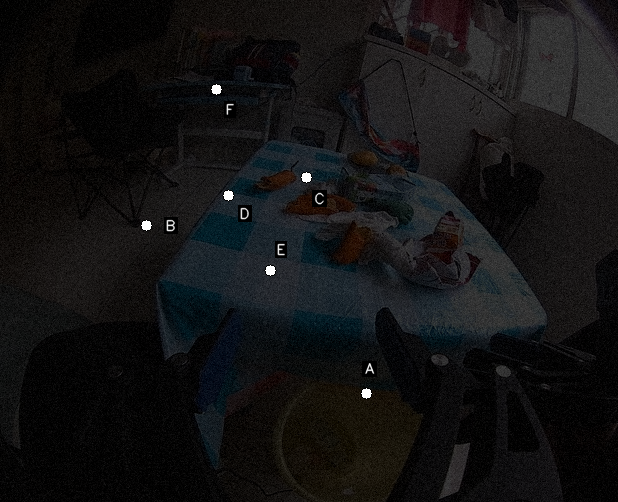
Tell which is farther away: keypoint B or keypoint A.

Keypoint B.

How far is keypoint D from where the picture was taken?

Approximately 29.9 cm.

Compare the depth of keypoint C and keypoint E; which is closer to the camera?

Keypoint E.

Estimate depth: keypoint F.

Approximately 94.8 cm.

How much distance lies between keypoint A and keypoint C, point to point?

Approximately 39.9 cm.

